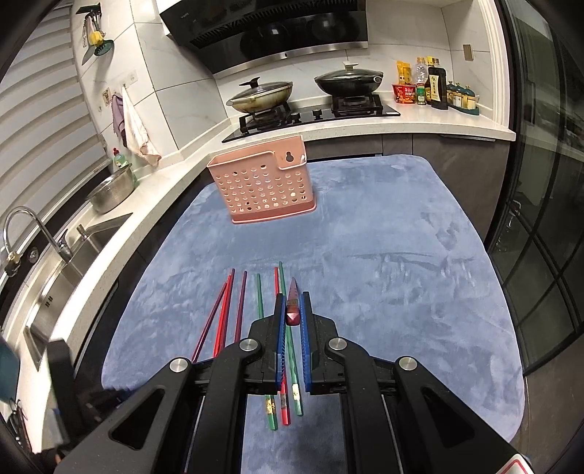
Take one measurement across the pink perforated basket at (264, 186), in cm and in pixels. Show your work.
Actual size ≈ 15.8 cm
Edge pixels: (254, 145), (270, 220)
Size in pixels = sqrt((270 - 254)^2 + (220 - 145)^2) = 77 px
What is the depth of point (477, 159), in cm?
64.7
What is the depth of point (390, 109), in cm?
77.0
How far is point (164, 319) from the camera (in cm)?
33.6
